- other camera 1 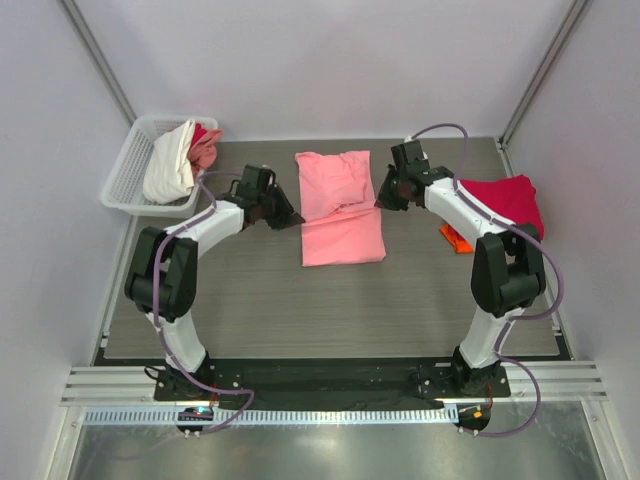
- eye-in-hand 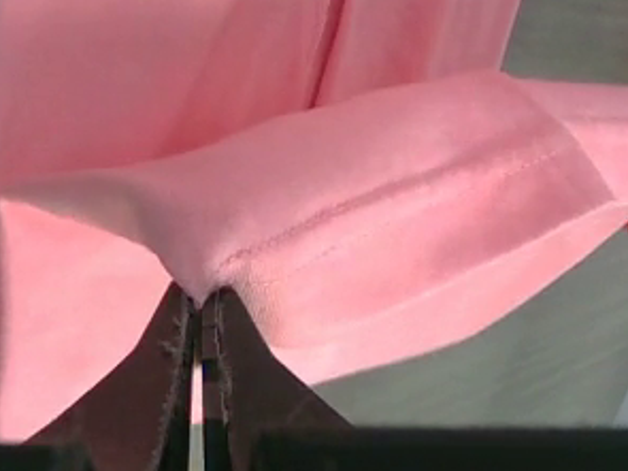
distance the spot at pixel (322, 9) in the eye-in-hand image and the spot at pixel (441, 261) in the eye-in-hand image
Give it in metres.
About 0.104 meters
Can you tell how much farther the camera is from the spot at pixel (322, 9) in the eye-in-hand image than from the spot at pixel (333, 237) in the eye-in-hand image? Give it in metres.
About 0.089 meters
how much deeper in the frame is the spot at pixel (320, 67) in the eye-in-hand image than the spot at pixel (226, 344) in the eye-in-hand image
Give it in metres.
About 0.153 meters
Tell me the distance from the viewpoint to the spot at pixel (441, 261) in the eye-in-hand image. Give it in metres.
About 0.178 meters
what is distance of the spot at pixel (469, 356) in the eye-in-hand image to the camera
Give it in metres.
About 0.463 meters
